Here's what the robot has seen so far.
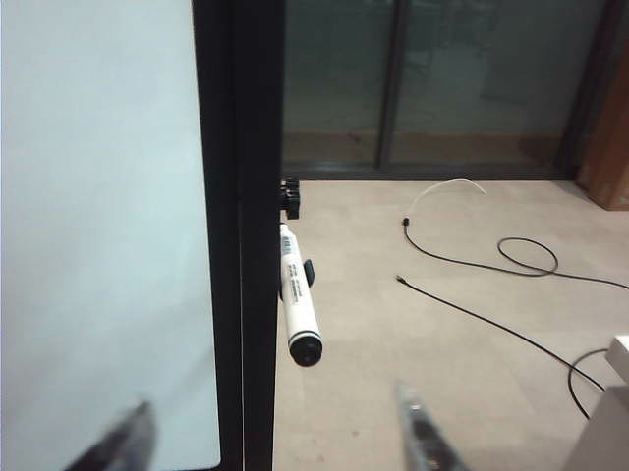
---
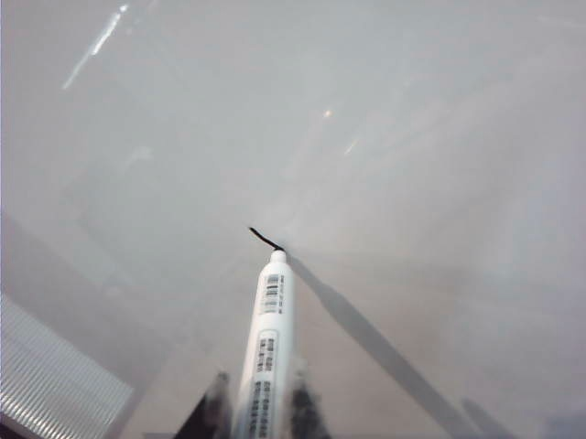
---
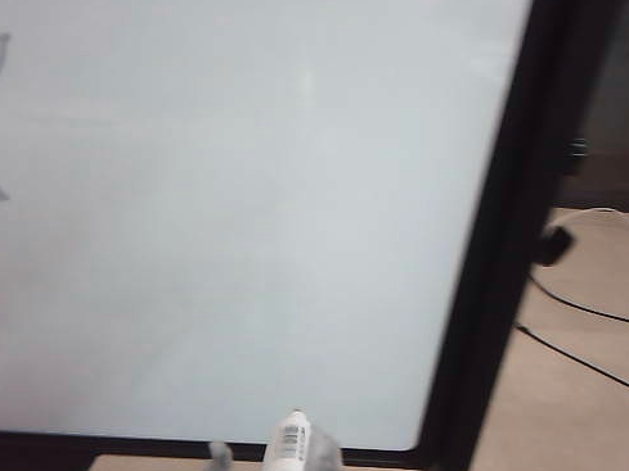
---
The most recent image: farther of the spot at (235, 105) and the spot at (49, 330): the spot at (49, 330)
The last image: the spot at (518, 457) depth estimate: 1.232 m
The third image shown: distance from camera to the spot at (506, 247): 0.310 m
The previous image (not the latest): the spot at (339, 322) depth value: 0.211 m
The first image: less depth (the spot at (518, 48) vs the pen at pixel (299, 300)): the pen at pixel (299, 300)
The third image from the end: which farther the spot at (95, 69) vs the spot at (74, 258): the spot at (74, 258)
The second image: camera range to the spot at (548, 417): 0.202 m
